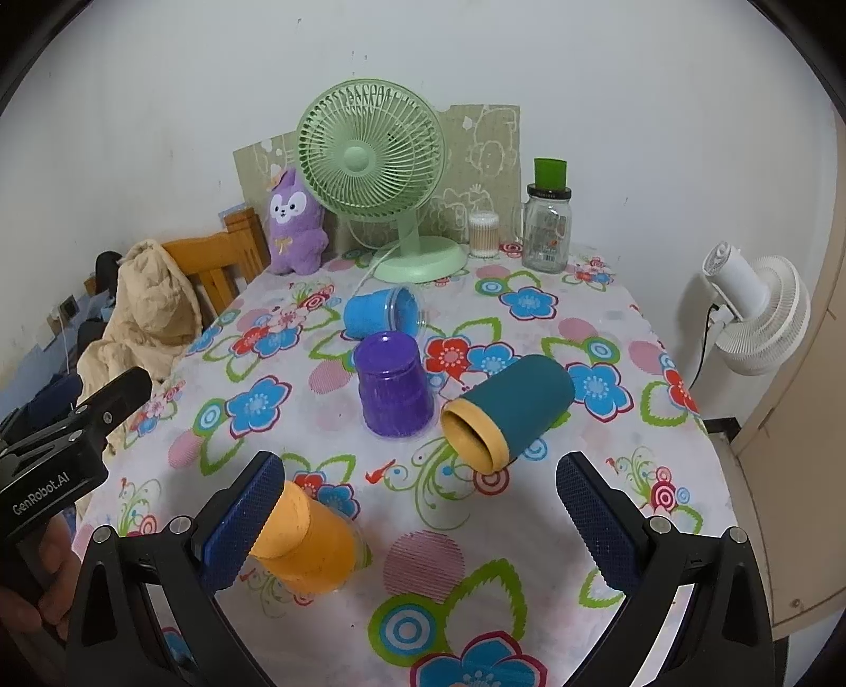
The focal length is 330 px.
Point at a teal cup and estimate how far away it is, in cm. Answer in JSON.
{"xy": [511, 418], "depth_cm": 23.0}
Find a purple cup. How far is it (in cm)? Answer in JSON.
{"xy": [393, 384], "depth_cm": 25.2}
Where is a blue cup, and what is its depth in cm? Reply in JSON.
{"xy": [381, 313], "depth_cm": 34.9}
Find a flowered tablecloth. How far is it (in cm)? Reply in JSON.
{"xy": [529, 529], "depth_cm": 21.0}
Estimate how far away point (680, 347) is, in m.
0.699
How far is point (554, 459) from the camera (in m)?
0.252
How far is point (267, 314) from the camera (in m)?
0.498
